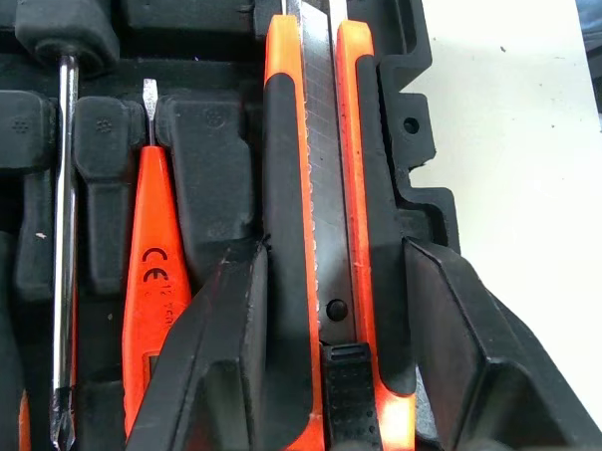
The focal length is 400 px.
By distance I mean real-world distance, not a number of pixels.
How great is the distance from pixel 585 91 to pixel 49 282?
200 mm

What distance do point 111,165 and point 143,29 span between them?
0.131 feet

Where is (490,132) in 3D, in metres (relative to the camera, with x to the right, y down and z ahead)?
(0.070, -0.034, 0.145)

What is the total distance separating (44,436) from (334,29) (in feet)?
0.43

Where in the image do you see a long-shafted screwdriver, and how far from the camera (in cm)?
(65,237), 9.1 cm

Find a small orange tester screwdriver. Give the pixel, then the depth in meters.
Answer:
[155,248], 0.094 meters

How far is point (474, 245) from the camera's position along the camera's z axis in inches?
5.30

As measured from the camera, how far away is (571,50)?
0.16 metres

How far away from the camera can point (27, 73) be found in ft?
0.34

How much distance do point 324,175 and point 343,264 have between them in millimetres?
25

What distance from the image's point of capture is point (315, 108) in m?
0.11

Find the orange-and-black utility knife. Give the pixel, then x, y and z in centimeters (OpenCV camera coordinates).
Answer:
(318, 217), at (0.5, -0.2, 10.8)

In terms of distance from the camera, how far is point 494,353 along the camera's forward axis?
6.1cm

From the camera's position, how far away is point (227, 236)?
96 millimetres

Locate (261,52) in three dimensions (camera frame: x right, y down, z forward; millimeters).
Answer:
(-12, -51, 115)

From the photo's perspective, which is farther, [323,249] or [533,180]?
[533,180]

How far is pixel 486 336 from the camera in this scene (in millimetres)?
63

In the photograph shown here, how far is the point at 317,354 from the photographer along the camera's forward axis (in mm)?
93

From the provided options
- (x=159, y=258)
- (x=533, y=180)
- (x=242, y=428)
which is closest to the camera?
(x=242, y=428)

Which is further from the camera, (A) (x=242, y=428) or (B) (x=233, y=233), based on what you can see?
(B) (x=233, y=233)
